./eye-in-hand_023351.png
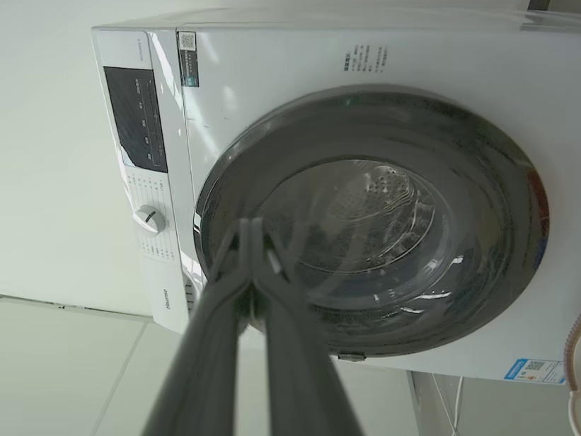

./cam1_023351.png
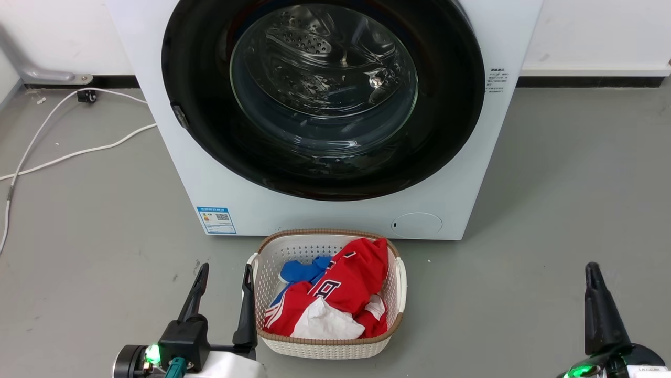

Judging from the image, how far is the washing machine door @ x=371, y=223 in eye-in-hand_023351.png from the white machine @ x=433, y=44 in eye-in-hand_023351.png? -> 0.278 m
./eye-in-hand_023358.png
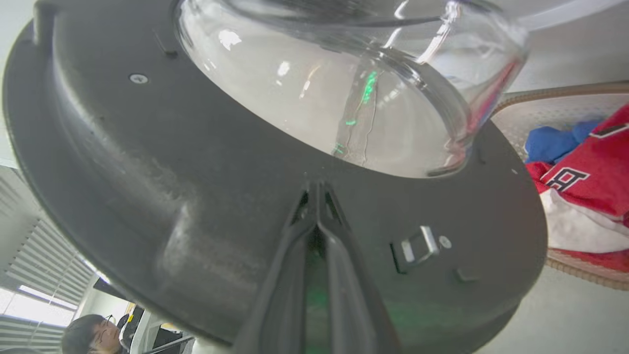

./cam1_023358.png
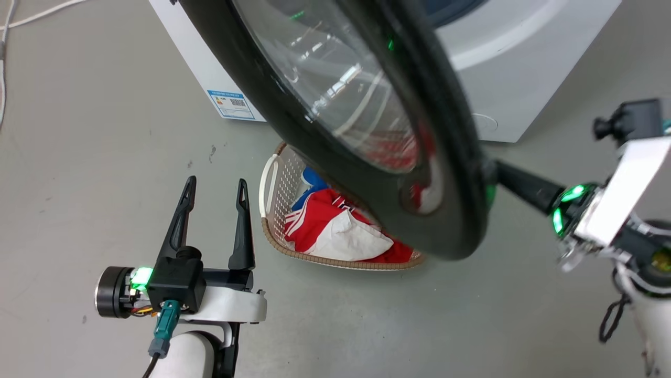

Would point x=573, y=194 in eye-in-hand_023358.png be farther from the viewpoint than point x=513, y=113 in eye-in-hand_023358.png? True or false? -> false
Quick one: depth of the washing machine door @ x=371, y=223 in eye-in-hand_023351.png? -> 0.590 m
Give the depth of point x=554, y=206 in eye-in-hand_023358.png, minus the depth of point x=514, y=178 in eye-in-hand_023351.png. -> -0.091 m
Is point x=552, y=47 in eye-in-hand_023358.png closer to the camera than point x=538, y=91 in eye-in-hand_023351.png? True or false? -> true
